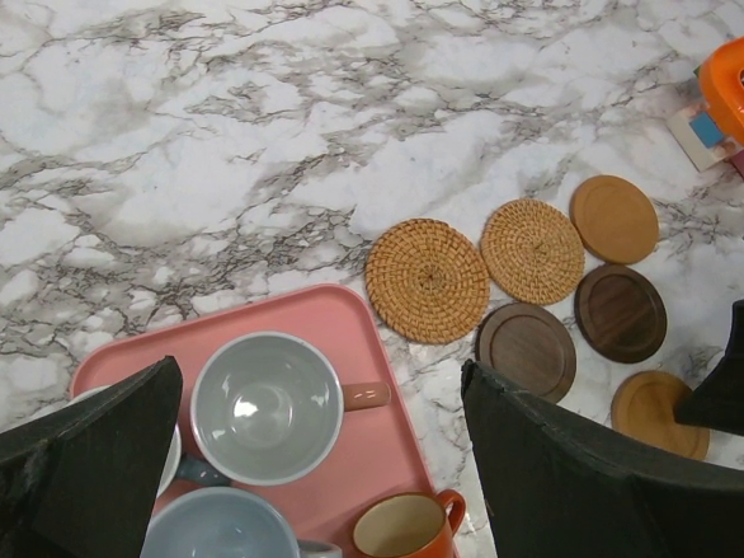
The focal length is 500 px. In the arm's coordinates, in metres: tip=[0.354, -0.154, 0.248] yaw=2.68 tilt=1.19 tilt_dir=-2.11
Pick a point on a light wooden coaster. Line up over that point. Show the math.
Light wooden coaster: at (427, 272)
Where the gripper would land: (277, 424)
Offset right in the picture ≈ 0.121 m
Offset up in the picture ≈ 0.129 m
Picture right, in the arm's axes = (cos(yaw), sin(yaw)) = (cos(2.68), sin(2.68)) = (-0.895, 0.445)
Picture up, in the arm's axes = (-sin(yaw), cos(yaw)) = (-0.445, -0.895)
Move = offset right × picture right + offset up × picture up = 0.121 × (-0.895, 0.445) + 0.129 × (-0.445, -0.895) = (-0.166, -0.062) m
Target = tip + move = (0.354, -0.154) + (-0.166, -0.062) = (0.188, -0.216) m
Length of the move = √((-0.166)² + (-0.062)²) = 0.177 m
Lined up already (within 0.02 m)? 0.177 ≥ 0.02, so no
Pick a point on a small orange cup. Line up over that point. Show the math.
Small orange cup: at (404, 533)
Where the gripper would land: (277, 424)
Offset right in the picture ≈ 0.089 m
Offset up in the picture ≈ -0.067 m
Picture right, in the arm's axes = (cos(yaw), sin(yaw)) = (cos(2.68), sin(2.68)) = (-0.895, 0.445)
Picture up, in the arm's axes = (-sin(yaw), cos(yaw)) = (-0.445, -0.895)
Move = offset right × picture right + offset up × picture up = 0.089 × (-0.895, 0.445) + (-0.067) × (-0.445, -0.895) = (-0.050, 0.100) m
Target = tip + move = (0.354, -0.154) + (-0.050, 0.100) = (0.304, -0.054) m
Length of the move = √((-0.050)² + 0.100²) = 0.112 m
Lined up already (within 0.02 m)? 0.112 ≥ 0.02, so no
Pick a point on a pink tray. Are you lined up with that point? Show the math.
Pink tray: at (372, 463)
Where the gripper would land: (277, 424)
Offset right in the picture ≈ 0.075 m
Offset up in the picture ≈ -0.022 m
Picture right, in the arm's axes = (cos(yaw), sin(yaw)) = (cos(2.68), sin(2.68)) = (-0.895, 0.445)
Picture up, in the arm's axes = (-sin(yaw), cos(yaw)) = (-0.445, -0.895)
Move = offset right × picture right + offset up × picture up = 0.075 × (-0.895, 0.445) + (-0.022) × (-0.445, -0.895) = (-0.057, 0.053) m
Target = tip + move = (0.354, -0.154) + (-0.057, 0.053) = (0.297, -0.101) m
Length of the move = √((-0.057)² + 0.053²) = 0.078 m
Lined up (within 0.02 m)? 0.078 ≥ 0.02, so no
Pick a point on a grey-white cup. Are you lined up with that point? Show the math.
Grey-white cup: at (220, 549)
Where the gripper would land: (277, 424)
Offset right in the picture ≈ -0.031 m
Offset up in the picture ≈ -0.072 m
Picture right, in the arm's axes = (cos(yaw), sin(yaw)) = (cos(2.68), sin(2.68)) = (-0.895, 0.445)
Picture up, in the arm's axes = (-sin(yaw), cos(yaw)) = (-0.445, -0.895)
Move = offset right × picture right + offset up × picture up = -0.031 × (-0.895, 0.445) + (-0.072) × (-0.445, -0.895) = (0.060, 0.051) m
Target = tip + move = (0.354, -0.154) + (0.060, 0.051) = (0.414, -0.103) m
Length of the move = √(0.060² + 0.051²) = 0.079 m
Lined up (within 0.02 m)? 0.079 ≥ 0.02, so no
